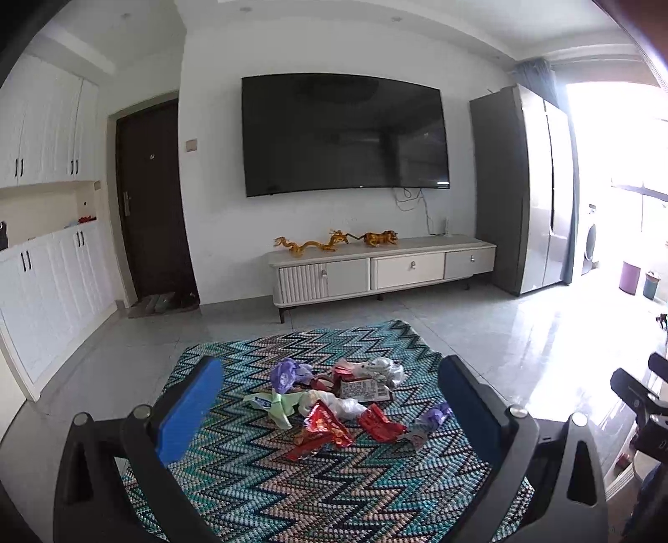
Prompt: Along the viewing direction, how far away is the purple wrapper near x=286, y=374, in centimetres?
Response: 39.0 centimetres

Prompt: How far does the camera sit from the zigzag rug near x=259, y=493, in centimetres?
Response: 24.0 centimetres

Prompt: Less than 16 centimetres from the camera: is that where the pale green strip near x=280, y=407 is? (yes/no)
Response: no

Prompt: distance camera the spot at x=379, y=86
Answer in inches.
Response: 58.5 inches

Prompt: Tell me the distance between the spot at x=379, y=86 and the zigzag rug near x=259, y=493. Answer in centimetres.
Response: 218.1 centimetres

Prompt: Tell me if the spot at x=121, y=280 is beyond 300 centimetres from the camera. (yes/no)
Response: no

